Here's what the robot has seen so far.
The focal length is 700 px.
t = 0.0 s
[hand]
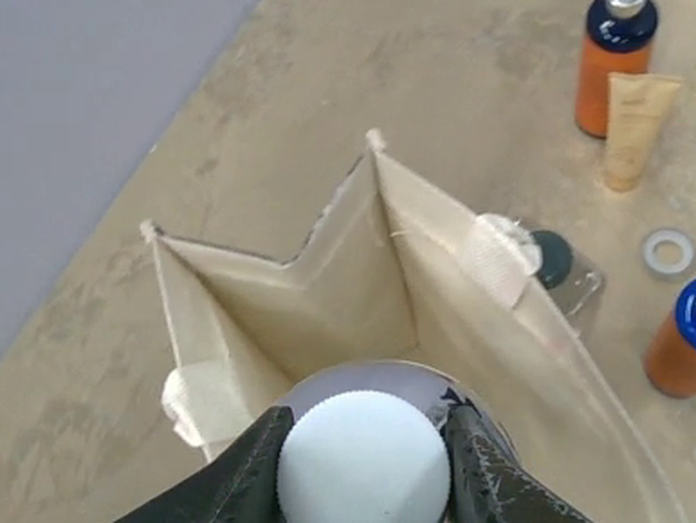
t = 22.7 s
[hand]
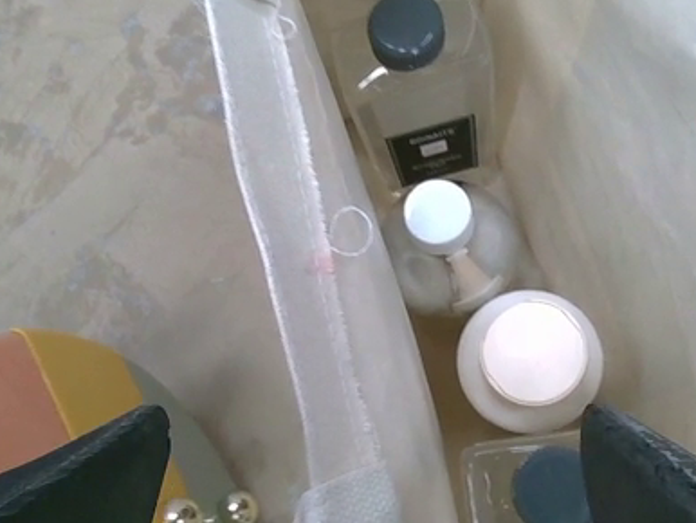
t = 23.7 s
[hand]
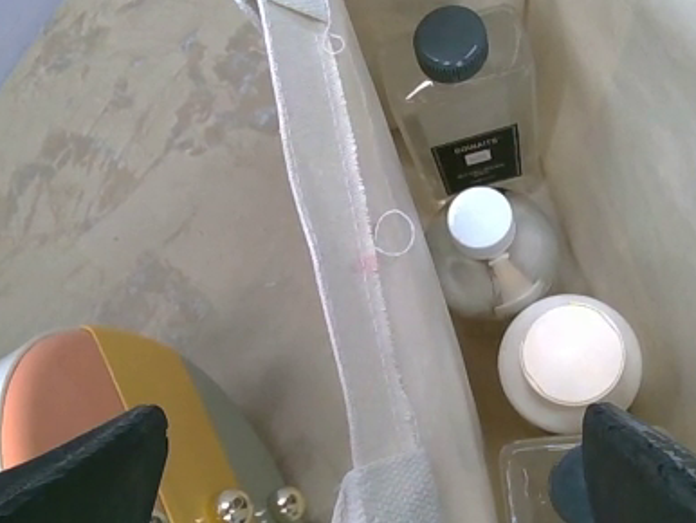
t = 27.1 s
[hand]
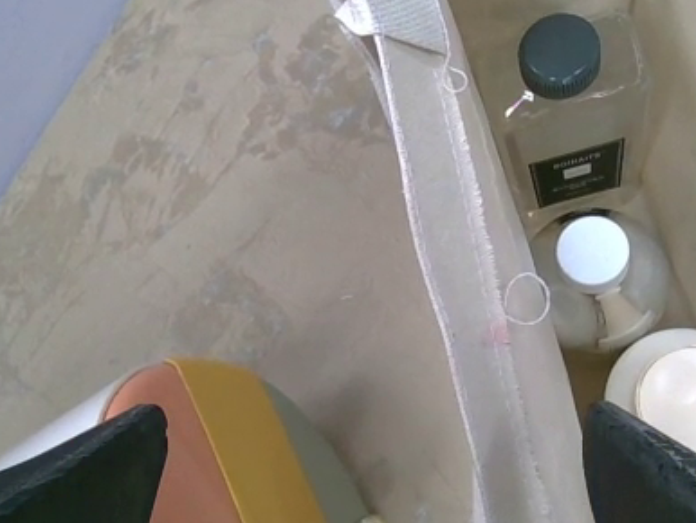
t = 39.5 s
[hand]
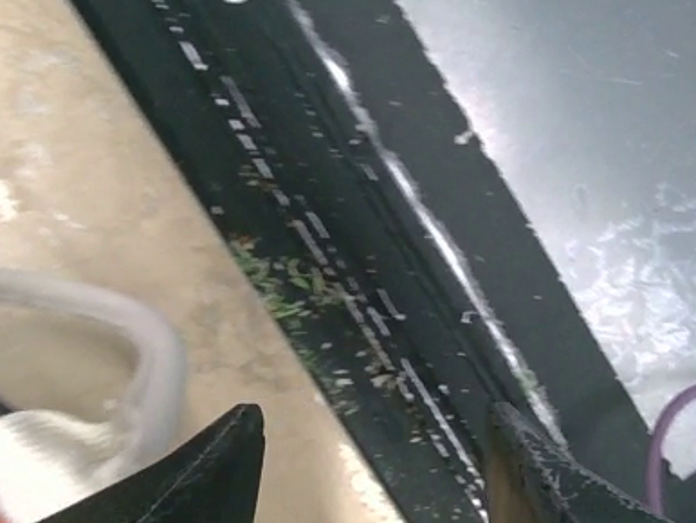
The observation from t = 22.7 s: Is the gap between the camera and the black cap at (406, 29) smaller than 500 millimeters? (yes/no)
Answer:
Yes
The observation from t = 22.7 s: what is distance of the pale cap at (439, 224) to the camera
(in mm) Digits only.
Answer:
311
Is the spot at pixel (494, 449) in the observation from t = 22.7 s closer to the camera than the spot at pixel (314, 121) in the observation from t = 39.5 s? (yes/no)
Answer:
Yes
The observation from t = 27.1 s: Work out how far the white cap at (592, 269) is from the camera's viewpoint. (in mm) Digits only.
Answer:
289
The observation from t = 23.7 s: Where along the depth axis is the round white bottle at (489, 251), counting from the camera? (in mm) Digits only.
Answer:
324
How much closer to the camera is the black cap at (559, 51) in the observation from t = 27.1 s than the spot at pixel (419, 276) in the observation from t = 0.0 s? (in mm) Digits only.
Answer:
101
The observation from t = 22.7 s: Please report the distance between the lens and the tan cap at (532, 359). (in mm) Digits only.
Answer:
299
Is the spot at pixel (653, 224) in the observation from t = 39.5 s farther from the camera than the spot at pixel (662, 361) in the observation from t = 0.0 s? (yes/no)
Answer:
No
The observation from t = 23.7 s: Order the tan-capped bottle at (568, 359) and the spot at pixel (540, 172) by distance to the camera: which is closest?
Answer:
tan-capped bottle at (568, 359)
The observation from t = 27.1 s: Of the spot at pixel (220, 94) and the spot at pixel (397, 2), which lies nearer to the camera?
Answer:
spot at pixel (397, 2)
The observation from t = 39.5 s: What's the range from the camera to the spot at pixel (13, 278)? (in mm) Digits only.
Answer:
352
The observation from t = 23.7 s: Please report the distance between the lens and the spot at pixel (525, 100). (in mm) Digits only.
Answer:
365
